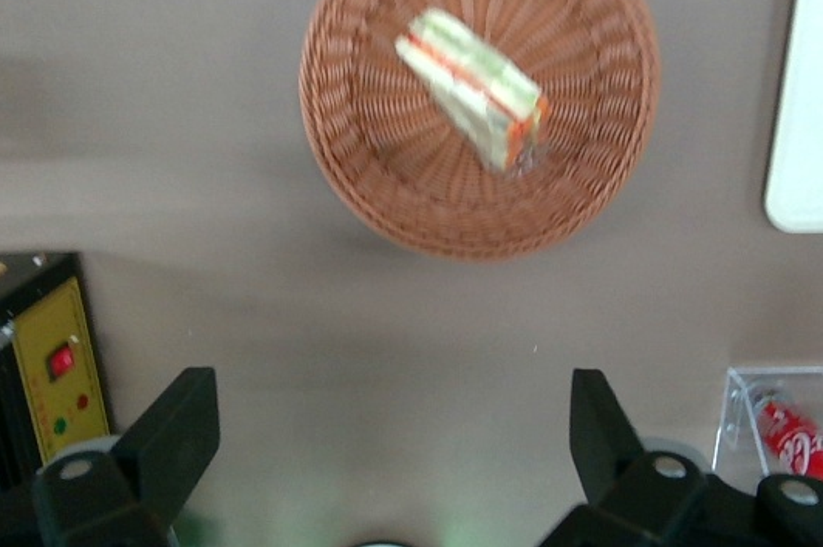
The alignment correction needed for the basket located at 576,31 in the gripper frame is 12.9 centimetres to the right and 12.5 centimetres up.
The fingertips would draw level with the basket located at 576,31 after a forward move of 38.2 centimetres.
